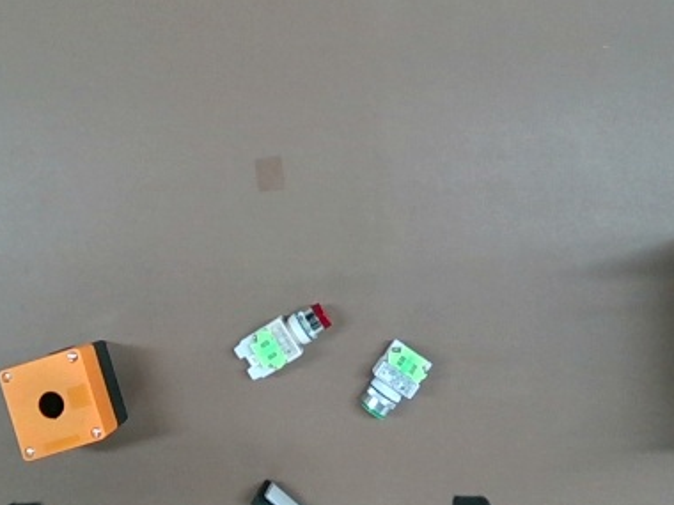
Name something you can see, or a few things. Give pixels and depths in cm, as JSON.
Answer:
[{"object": "red cap", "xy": [321, 318], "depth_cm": 58.5}, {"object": "red button", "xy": [282, 341], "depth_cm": 58.1}, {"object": "matte brown table", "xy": [291, 55], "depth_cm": 60.6}]

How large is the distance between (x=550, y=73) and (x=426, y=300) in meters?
0.225

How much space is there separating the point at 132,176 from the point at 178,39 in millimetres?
128

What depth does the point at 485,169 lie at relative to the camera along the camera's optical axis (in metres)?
0.608

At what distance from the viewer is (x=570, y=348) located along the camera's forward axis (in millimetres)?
609

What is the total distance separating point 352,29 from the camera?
0.606m

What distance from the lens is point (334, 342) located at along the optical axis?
0.606 m

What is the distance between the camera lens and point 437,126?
0.607 meters

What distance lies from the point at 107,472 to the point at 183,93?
347 millimetres

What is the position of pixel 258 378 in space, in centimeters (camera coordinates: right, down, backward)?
(-7.0, 11.1, -60.5)

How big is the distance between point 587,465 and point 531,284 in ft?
0.542

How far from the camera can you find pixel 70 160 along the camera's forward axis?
60.4cm

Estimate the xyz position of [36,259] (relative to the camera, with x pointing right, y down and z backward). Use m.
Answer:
(-0.271, 0.006, -0.603)

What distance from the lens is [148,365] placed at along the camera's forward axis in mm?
604

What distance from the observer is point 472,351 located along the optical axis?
60.7 centimetres
